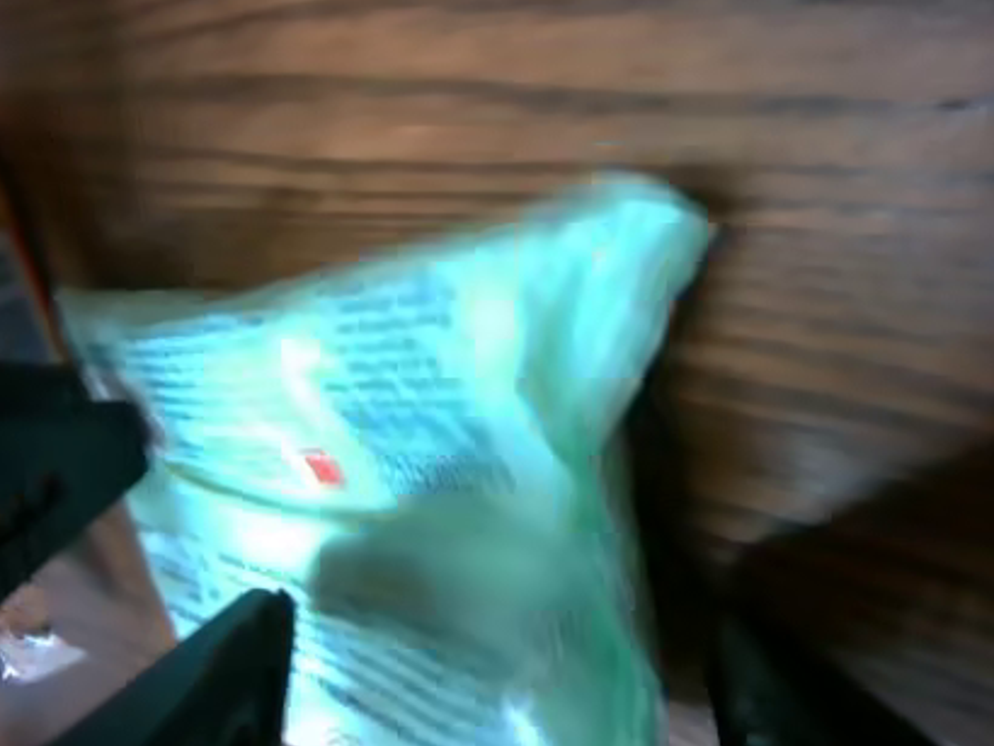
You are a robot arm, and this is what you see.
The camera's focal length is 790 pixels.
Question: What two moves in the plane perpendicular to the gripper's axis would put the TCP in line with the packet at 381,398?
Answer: Go 1.6cm to the left and 2.3cm up.

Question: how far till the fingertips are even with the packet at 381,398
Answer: Something like 1.8cm.

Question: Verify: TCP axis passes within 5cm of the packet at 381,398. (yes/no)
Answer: yes

